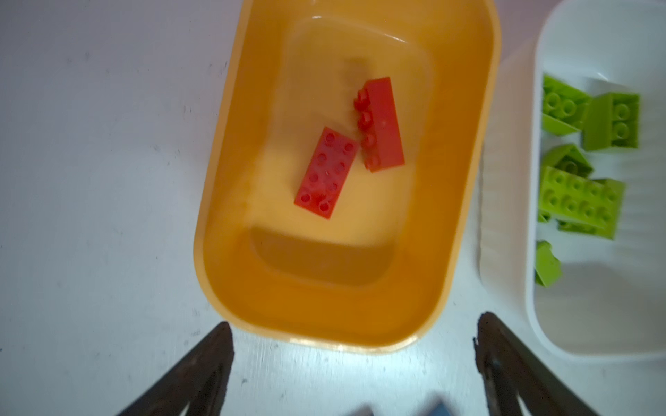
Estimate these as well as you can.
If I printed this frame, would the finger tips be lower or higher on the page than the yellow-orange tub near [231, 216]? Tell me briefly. The finger tips are lower in the frame.
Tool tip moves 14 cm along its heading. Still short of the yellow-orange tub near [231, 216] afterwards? No
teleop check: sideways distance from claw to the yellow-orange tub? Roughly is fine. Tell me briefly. I'd say 7 cm to the left.
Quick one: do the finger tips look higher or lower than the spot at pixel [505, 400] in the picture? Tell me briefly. The finger tips are higher in the picture.
